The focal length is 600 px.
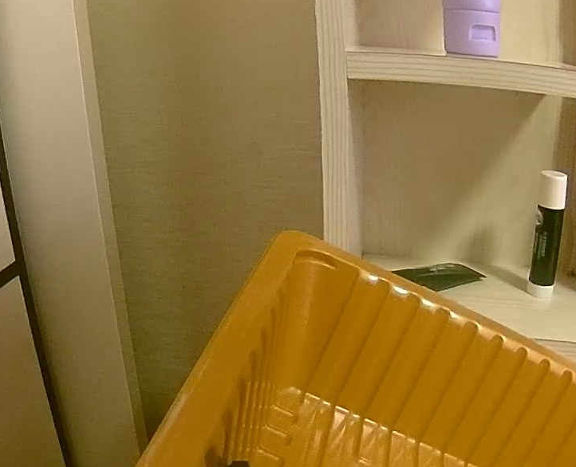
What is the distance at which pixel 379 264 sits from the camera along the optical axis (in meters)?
0.380

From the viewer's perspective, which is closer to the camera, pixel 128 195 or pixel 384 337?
pixel 384 337

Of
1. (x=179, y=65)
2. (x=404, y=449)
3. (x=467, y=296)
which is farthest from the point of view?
(x=179, y=65)

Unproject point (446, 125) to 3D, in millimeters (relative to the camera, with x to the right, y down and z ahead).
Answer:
(101, -70, 362)

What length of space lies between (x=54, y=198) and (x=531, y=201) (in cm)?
32.0

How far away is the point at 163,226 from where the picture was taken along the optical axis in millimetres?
421

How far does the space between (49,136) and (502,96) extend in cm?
29.5

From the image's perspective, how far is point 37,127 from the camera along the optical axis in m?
0.375

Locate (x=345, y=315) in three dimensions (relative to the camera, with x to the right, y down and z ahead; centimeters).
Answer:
(2.7, 3.8, 27.5)

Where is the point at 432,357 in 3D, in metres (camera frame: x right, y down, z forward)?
(0.071, 0.057, 0.275)

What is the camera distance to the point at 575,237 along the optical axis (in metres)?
0.351

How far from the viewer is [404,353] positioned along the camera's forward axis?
0.275m

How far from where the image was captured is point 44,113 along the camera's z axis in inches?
14.59

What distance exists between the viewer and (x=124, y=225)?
16.74 inches

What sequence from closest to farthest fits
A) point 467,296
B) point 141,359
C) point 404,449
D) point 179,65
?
point 404,449, point 467,296, point 179,65, point 141,359

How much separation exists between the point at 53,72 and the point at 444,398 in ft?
1.014

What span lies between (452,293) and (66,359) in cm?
28.9

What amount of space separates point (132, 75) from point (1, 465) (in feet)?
0.978

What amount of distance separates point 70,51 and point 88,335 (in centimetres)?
20.7

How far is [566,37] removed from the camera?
328mm

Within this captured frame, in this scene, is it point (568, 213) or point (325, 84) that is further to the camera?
point (568, 213)

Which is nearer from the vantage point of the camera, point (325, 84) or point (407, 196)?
point (325, 84)

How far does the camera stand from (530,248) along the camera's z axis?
37.0 centimetres
